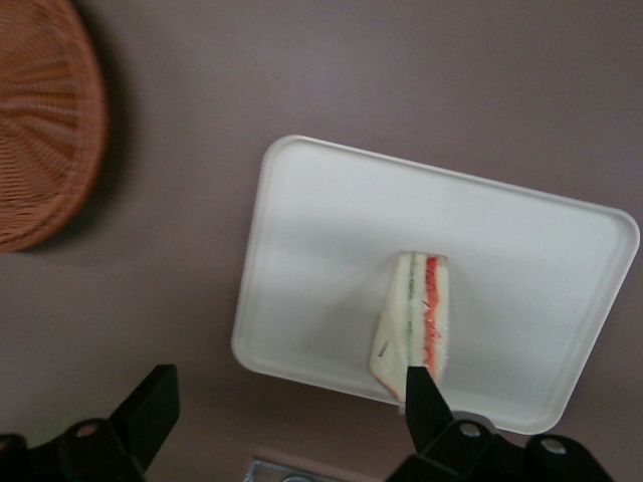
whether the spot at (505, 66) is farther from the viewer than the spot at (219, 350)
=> No.
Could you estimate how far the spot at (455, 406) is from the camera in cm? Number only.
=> 44.6
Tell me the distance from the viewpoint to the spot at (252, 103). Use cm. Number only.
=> 37.9
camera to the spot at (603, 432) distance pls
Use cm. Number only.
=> 43.9
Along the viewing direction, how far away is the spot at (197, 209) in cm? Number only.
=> 41.0
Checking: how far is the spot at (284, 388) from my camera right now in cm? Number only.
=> 45.7
